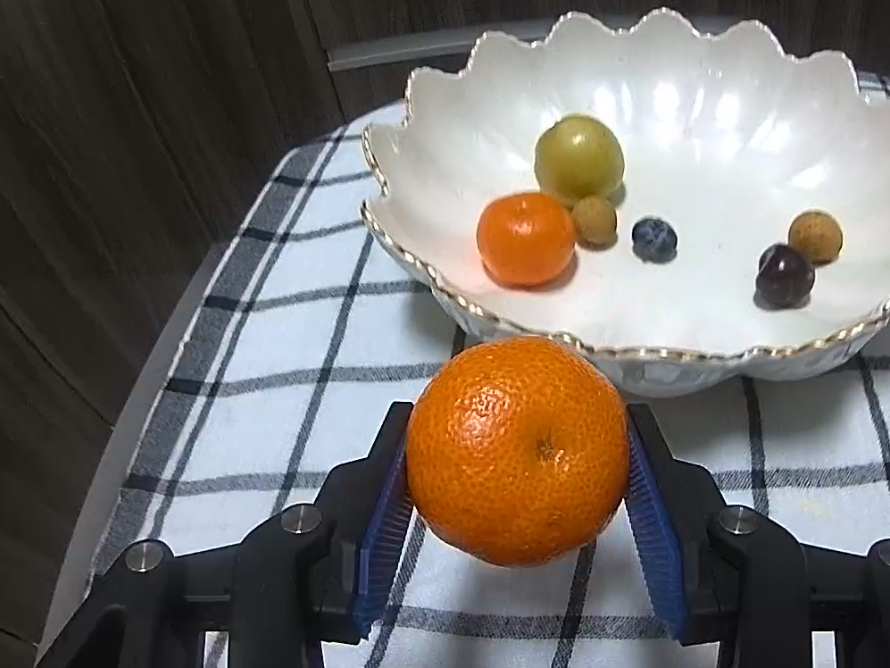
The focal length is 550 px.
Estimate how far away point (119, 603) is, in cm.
5.0
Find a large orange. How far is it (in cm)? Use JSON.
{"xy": [517, 461], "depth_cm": 8.9}
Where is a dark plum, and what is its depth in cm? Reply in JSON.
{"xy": [785, 275], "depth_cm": 21.5}
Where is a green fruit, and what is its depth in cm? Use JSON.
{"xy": [579, 157], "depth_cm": 26.5}
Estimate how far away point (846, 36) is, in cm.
61.2
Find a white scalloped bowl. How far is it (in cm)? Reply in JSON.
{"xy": [838, 171], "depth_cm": 26.6}
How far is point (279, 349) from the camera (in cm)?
24.9
